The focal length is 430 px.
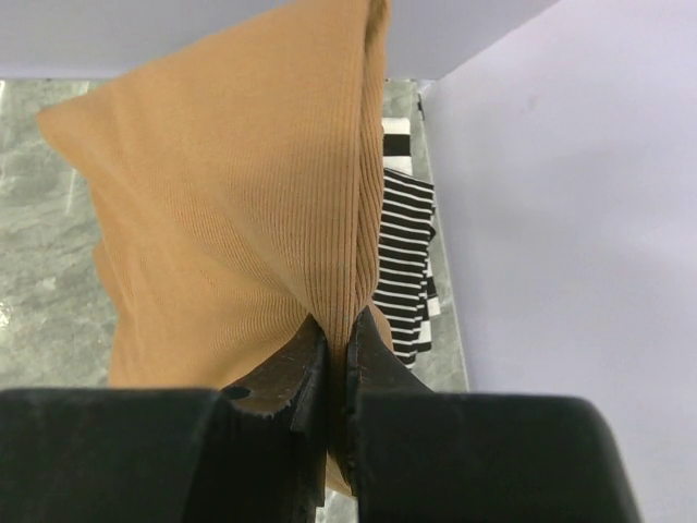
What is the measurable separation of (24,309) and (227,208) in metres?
0.21

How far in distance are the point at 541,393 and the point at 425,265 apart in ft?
0.52

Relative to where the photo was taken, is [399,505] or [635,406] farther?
[635,406]

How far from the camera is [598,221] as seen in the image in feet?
1.02

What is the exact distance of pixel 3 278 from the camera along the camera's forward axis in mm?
263

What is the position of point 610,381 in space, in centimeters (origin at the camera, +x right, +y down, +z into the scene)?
(19.3, 9.3, 32.3)

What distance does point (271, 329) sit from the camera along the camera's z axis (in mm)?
156

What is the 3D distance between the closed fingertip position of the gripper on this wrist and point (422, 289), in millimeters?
227

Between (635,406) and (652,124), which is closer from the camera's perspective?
(652,124)

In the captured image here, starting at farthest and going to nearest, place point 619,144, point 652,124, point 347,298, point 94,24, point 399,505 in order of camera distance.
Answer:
point 619,144 > point 652,124 > point 94,24 > point 347,298 > point 399,505

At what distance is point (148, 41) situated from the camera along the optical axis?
10.18 inches

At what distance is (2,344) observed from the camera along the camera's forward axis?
0.26 meters

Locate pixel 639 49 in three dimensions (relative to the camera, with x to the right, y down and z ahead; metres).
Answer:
(0.181, -0.134, 0.270)

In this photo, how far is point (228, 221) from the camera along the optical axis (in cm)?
14.9

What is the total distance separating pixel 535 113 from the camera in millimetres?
345

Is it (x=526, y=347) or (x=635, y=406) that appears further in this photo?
(x=526, y=347)

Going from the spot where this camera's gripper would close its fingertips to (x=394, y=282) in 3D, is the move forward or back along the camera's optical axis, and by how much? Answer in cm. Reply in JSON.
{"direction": "forward", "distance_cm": 20.5}

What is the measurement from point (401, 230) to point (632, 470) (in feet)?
0.83

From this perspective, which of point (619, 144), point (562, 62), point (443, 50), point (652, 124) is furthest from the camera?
point (443, 50)

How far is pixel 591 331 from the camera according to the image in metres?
0.33

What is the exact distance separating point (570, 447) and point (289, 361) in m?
0.07

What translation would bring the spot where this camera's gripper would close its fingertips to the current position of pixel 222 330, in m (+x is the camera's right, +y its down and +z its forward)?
(-0.049, 0.010, 0.022)

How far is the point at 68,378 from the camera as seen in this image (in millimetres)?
277

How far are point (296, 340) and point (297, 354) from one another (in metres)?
0.01

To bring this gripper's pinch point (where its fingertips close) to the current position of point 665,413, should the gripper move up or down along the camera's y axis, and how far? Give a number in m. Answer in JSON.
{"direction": "down", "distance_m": 0.088}

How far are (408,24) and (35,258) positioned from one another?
0.978 feet

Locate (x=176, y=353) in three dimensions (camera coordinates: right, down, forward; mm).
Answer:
(-81, 42, 191)
